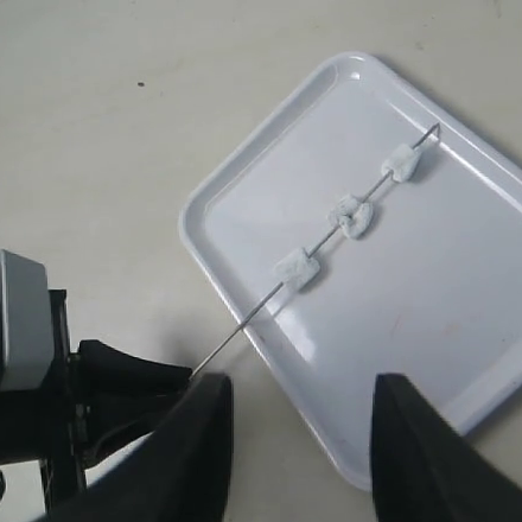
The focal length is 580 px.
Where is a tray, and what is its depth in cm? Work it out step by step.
Position in the image: (478, 273)
Edge pixels: (267, 362), (500, 154)
Apparent size = √((500 - 267)² + (362 - 154)²) = 312 px
Physical size ≈ 19.4 cm
Distance = focal length · physical size / apparent size = 580 · 19.4 / 312 = 36.1 cm
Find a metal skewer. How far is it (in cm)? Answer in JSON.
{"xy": [364, 198], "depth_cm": 39.5}
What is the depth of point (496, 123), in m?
0.37
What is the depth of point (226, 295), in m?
0.41
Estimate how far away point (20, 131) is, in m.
0.60
